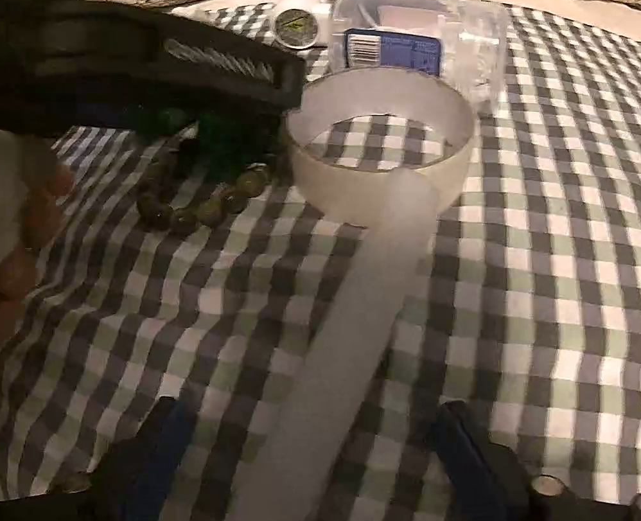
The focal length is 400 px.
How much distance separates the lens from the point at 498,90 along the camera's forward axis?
6.90 inches

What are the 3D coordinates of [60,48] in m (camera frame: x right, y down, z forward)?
(-0.056, -0.048, 0.064)

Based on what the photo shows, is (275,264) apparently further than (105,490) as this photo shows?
Yes

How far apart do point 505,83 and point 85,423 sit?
27.3cm

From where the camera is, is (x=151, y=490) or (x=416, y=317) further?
(x=416, y=317)

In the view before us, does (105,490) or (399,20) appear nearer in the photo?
(105,490)

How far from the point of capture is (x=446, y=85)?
165mm

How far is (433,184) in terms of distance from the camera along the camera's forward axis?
0.140 meters

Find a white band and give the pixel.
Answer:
(333,330)

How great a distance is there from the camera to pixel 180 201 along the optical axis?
180mm

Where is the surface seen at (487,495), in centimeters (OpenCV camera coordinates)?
(3.7, 5.0, 7.0)

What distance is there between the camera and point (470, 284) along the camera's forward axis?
132 millimetres

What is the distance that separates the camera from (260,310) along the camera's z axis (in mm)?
137

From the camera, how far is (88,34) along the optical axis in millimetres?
67

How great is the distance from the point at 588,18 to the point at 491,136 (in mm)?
272

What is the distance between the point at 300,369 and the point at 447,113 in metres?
0.136

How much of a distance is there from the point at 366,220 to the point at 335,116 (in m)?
0.073

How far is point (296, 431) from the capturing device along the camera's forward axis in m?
0.106
